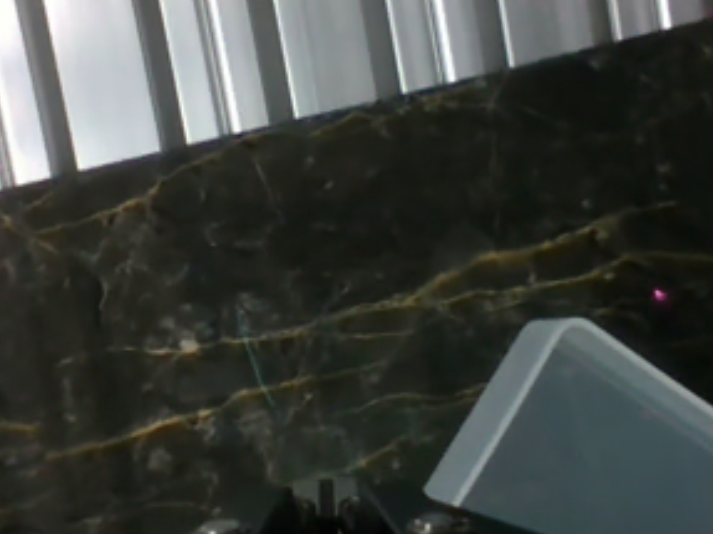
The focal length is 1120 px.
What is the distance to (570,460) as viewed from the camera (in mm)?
304

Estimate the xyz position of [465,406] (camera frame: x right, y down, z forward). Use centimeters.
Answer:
(4.0, 5.1, 41.6)

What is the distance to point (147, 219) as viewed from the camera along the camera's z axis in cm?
40.2

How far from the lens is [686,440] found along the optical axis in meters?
0.306

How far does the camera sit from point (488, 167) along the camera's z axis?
0.404 m

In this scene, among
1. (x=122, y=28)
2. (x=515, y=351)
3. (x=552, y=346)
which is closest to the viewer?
(x=552, y=346)

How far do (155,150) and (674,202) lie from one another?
0.189 metres

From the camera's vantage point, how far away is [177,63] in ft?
1.297

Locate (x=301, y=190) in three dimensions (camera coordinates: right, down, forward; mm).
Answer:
(-20, -28, 403)

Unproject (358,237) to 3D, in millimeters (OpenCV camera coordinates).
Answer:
(1, -11, 406)

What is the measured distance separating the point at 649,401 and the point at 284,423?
0.502ft

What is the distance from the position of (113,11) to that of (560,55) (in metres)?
0.160

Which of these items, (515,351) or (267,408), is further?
(267,408)

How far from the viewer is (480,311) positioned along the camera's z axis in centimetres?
41.1

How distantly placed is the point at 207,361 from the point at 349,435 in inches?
2.30

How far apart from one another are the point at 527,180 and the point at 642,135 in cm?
4.4

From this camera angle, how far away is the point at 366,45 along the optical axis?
1.302ft

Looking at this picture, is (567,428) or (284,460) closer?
(567,428)

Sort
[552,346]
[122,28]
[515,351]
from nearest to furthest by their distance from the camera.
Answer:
[552,346] → [515,351] → [122,28]

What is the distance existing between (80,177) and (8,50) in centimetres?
5.1

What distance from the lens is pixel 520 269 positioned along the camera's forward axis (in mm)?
409

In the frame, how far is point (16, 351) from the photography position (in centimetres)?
40.6

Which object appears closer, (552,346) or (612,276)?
(552,346)
